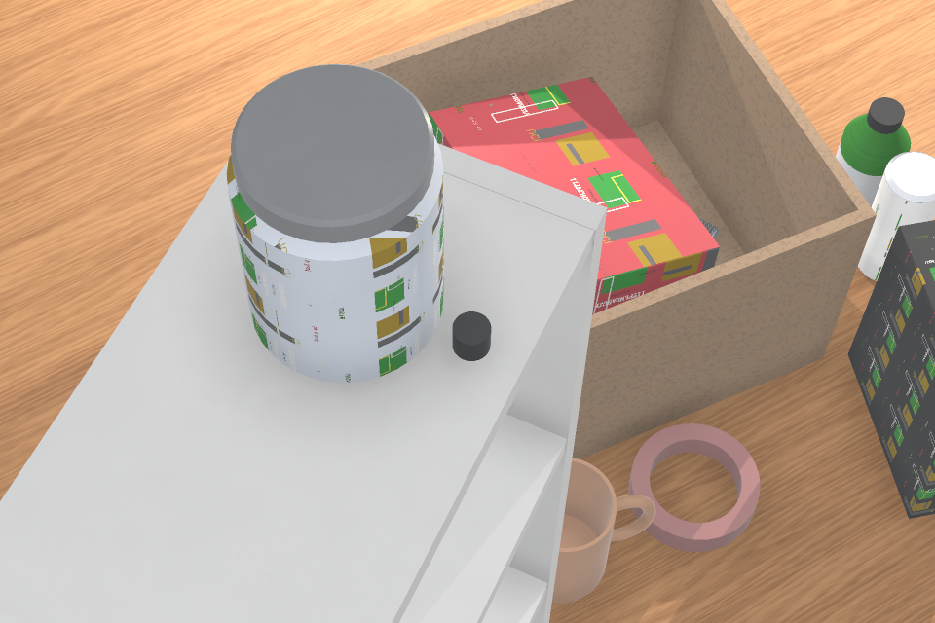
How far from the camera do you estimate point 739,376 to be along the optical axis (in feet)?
4.809

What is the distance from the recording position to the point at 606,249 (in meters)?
1.337

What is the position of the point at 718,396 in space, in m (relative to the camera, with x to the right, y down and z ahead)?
(0.215, 0.073, 1.482)

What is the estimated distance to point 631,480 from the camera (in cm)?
142.4

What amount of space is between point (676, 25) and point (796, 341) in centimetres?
30.0

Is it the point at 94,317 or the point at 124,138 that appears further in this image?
the point at 124,138

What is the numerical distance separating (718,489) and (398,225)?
32.65 inches

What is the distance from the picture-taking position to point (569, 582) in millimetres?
1357

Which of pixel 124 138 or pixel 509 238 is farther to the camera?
pixel 124 138

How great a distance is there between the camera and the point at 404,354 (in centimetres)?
75.0

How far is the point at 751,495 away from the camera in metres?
1.418

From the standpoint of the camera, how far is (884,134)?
1.494 meters

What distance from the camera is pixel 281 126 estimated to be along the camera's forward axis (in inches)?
26.71

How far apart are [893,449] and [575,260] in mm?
730

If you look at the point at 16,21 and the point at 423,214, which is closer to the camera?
the point at 423,214

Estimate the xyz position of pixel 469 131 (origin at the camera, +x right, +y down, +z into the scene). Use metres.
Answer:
(0.002, -0.147, 1.415)

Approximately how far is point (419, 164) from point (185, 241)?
0.171 m
